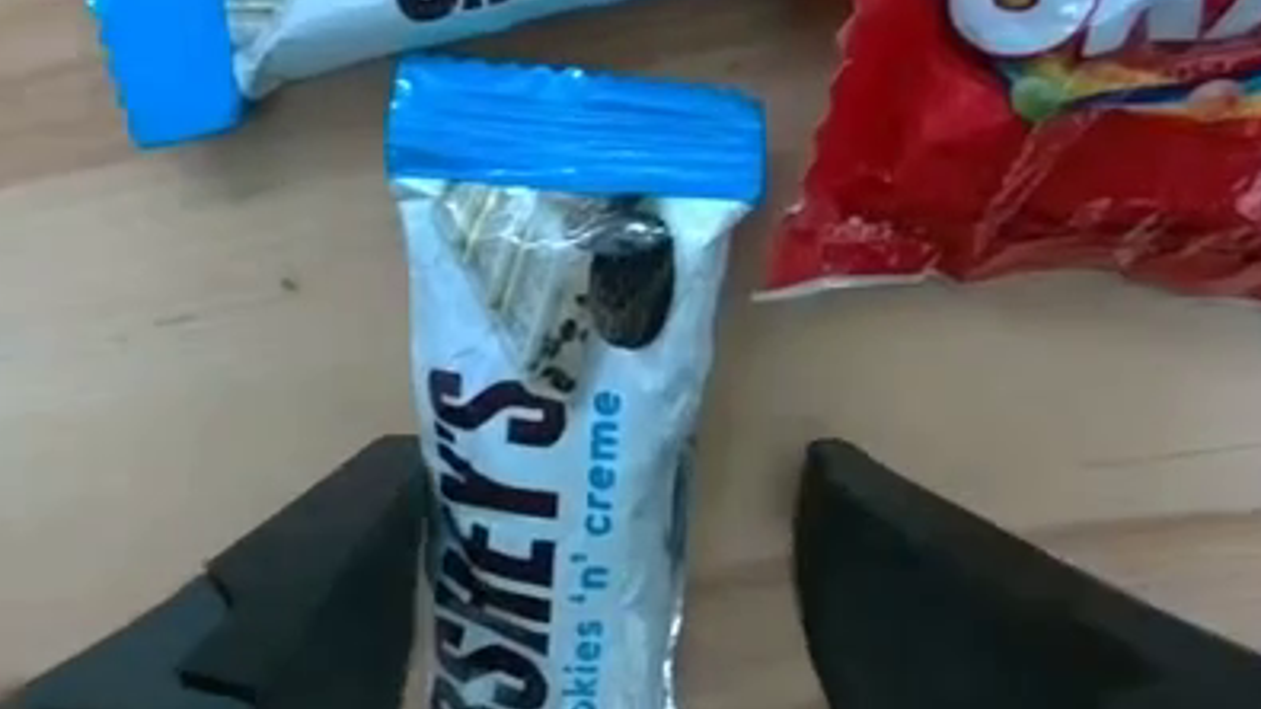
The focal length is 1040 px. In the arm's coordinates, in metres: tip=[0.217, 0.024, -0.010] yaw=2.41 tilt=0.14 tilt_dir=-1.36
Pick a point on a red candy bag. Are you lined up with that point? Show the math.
Red candy bag: at (1198, 81)
Spot straight below the gripper: (630, 495)
Error right in the image ≈ 0.043 m
Error up in the image ≈ 0.043 m
Image right, in the arm's axes = (cos(yaw), sin(yaw)) = (cos(2.41), sin(2.41)) = (-0.744, 0.668)
Image up, in the arm's axes = (-sin(yaw), cos(yaw)) = (-0.668, -0.744)
Move = error right × image right + error up × image up = 0.043 × (-0.744, 0.668) + 0.043 × (-0.668, -0.744) = (-0.061, -0.003) m
Goal = tip + move = (0.217, 0.024) + (-0.061, -0.003) = (0.156, 0.021) m
Distance to move = √((-0.061)² + (-0.003)²) = 0.061 m
Lined up (within 0.02 m)? 0.061 ≥ 0.02, so no
